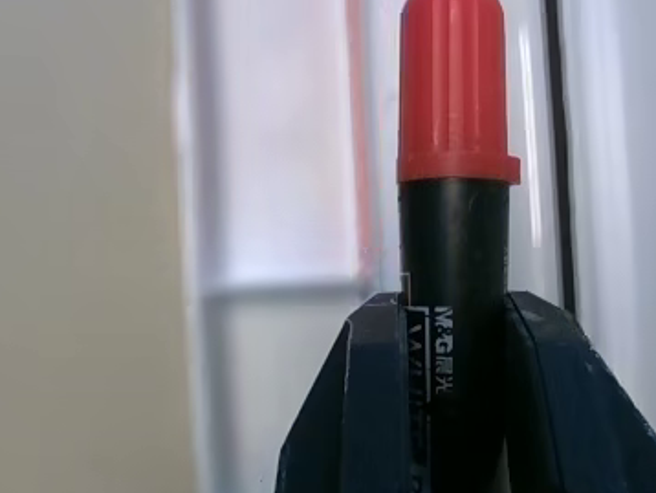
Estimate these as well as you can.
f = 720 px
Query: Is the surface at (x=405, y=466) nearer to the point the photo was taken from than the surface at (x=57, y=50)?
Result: yes
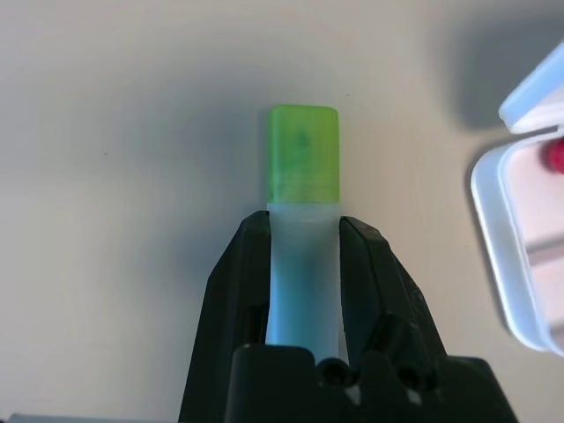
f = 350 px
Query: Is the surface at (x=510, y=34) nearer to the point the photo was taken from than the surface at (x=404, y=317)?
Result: no
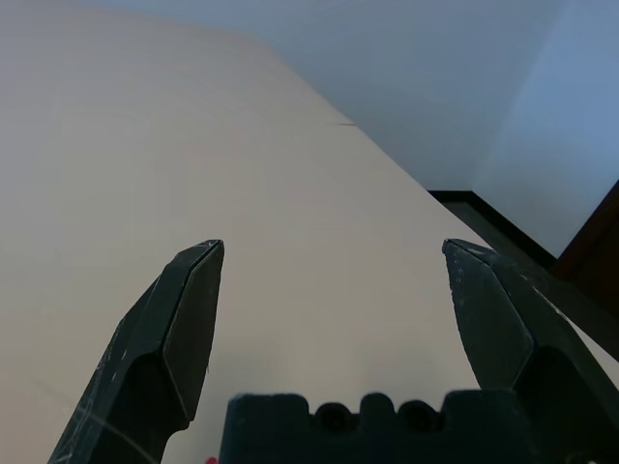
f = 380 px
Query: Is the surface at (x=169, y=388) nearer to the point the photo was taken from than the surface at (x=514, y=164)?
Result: yes
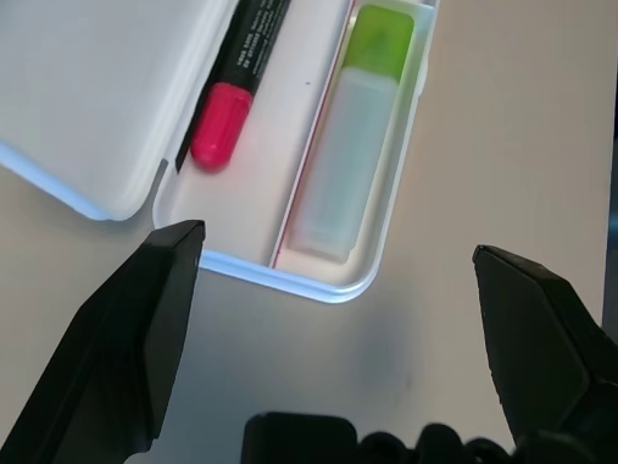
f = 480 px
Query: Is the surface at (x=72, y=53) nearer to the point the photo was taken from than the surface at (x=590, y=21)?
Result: yes
